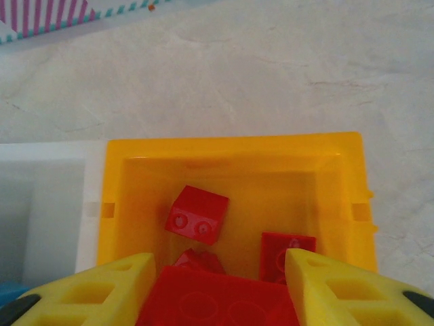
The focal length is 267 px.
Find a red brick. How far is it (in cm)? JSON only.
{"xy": [217, 306], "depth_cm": 7.8}
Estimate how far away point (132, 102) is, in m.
0.223
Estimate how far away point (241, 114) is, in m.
0.207
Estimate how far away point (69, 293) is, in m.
0.067
